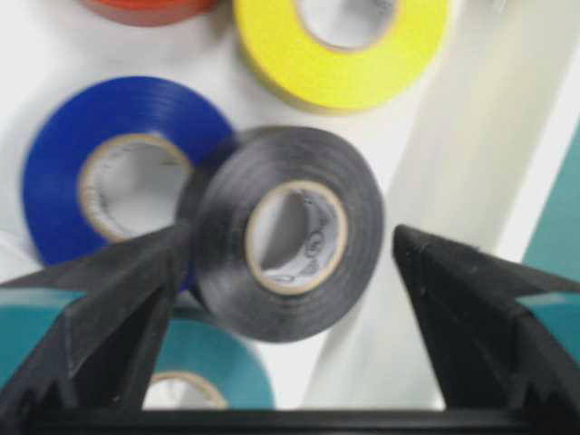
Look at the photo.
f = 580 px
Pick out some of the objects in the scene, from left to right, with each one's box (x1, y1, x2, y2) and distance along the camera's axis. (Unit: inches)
1. blue electrical tape roll: [23, 77, 232, 265]; 7.5 in
2. blue electrical tape roll: [144, 319, 275, 409]; 7.7 in
3. black electrical tape roll: [178, 127, 383, 342]; 7.6 in
4. yellow electrical tape roll: [235, 0, 448, 111]; 7.7 in

